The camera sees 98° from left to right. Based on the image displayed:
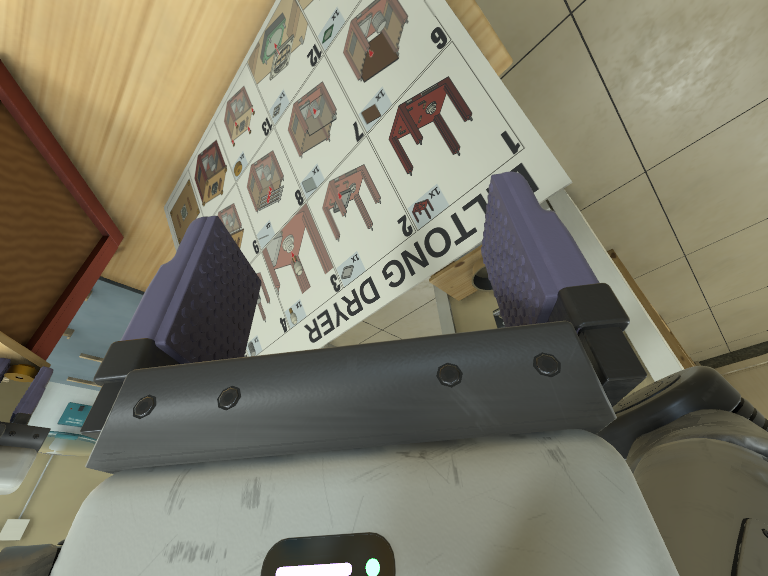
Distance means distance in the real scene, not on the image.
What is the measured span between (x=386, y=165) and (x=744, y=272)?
281.1 cm

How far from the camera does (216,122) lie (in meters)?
0.381

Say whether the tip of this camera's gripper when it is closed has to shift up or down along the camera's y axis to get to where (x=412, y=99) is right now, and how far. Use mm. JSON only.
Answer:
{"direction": "up", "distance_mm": 107}

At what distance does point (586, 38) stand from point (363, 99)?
3.963 feet

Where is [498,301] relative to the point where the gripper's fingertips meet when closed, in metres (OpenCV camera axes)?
(0.050, 0.025, -0.010)

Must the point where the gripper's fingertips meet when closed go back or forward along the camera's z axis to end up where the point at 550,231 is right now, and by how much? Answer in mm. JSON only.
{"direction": "back", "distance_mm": 39}

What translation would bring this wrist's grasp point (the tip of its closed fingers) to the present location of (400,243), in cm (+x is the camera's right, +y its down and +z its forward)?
(2.1, -1.1, 10.6)

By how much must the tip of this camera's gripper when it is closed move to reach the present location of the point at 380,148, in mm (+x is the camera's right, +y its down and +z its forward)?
(7, -81, 114)

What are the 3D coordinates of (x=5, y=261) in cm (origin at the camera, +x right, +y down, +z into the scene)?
(-39.6, -2.8, 35.0)

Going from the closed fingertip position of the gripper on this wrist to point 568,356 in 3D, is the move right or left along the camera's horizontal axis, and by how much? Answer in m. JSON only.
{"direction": "right", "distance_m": 0.043}

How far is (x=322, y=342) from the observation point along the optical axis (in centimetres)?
28.8

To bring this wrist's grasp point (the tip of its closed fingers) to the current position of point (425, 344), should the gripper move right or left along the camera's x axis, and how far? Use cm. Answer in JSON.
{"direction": "right", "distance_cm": 1.7}

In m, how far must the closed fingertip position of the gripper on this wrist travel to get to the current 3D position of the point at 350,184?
0.147

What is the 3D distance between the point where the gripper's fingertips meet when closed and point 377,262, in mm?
120

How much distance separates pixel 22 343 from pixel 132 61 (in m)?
0.327

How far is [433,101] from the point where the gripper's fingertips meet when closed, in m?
0.139

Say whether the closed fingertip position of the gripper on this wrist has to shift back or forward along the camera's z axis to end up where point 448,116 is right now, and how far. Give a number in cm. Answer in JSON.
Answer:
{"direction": "forward", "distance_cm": 8.1}

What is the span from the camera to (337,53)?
265 millimetres

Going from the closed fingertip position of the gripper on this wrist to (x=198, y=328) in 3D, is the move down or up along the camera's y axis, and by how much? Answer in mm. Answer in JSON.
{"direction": "down", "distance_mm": 33}

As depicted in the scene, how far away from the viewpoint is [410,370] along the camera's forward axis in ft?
0.211
